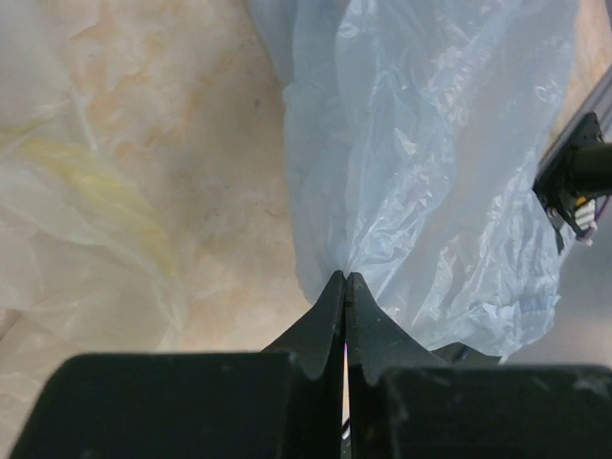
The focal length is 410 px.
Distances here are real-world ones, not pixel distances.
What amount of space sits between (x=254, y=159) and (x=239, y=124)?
2.3cm

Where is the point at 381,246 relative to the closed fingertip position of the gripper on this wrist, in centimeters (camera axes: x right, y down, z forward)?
(1.4, -1.3, 0.8)

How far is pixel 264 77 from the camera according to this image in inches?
10.80

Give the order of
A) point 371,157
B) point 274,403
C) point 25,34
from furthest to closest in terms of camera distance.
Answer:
point 25,34 → point 371,157 → point 274,403

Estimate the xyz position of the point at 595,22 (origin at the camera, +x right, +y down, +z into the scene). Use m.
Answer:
(0.410, -0.294, 0.541)

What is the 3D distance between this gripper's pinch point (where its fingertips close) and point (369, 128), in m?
0.066

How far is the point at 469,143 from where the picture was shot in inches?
7.71

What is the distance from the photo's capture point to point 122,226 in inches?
7.47

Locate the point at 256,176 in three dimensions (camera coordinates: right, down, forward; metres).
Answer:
(-0.031, -0.035, 0.274)

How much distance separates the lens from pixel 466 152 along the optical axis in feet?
0.641

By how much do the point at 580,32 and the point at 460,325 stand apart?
0.531 metres

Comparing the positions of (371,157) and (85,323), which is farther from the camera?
(85,323)

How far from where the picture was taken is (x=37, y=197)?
17.3 cm

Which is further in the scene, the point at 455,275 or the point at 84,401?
the point at 455,275

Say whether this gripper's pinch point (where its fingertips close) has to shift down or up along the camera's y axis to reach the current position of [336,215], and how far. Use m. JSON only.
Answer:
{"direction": "up", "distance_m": 0.024}

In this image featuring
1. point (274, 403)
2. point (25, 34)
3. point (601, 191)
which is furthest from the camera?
point (601, 191)

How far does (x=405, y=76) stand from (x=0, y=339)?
225 mm

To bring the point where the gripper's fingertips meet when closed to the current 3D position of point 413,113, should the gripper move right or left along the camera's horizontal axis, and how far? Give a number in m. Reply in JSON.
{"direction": "right", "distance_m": 0.033}

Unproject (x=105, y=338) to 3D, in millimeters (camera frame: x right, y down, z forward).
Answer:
(-88, 48, 192)

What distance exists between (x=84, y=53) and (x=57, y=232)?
0.328 feet

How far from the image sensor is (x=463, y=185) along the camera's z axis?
7.65 inches

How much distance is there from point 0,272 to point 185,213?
0.093 metres

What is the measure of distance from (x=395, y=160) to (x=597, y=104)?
556mm

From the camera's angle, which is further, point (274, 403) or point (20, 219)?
point (20, 219)

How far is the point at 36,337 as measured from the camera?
0.634 ft

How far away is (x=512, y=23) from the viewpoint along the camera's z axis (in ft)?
0.661

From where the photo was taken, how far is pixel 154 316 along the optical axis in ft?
0.633
